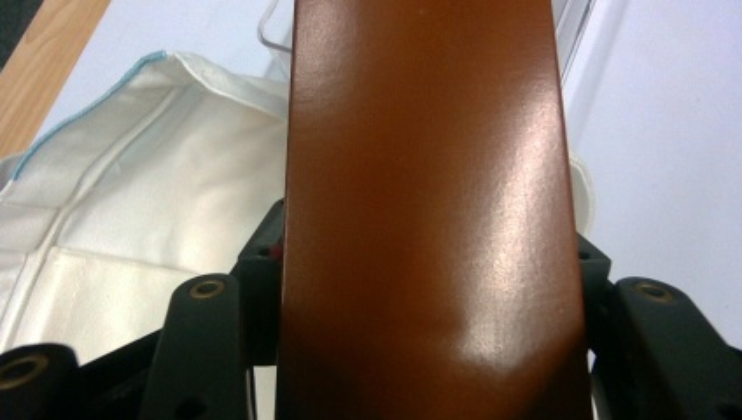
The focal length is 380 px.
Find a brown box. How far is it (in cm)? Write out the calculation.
Position in the image: (427, 210)
Endpoints: (287, 210), (571, 210)
Apparent size = 571 - 287 = 284 px
True size ≈ 5.6 cm
Distance = focal length × true size / apparent size = 380 × 5.6 / 284 = 7.5 cm
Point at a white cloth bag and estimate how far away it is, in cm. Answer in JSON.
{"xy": [130, 226], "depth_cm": 21.9}
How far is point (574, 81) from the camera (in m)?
0.259
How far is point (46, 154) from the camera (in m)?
0.165
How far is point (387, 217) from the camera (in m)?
0.074
